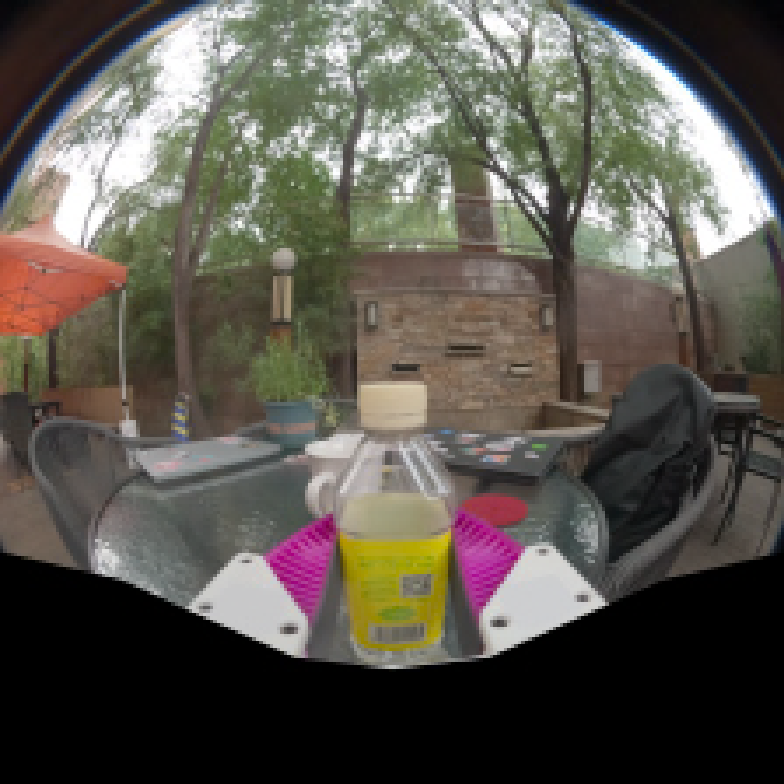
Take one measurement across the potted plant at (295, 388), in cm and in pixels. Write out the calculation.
Actual size: about 17.8 cm
Opposite edges: (260, 402), (326, 378)
Size in the image = sqrt((326 - 260)^2 + (402 - 378)^2) = 70 px
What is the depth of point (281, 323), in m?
2.56
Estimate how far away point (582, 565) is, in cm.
20.1
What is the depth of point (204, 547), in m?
0.24
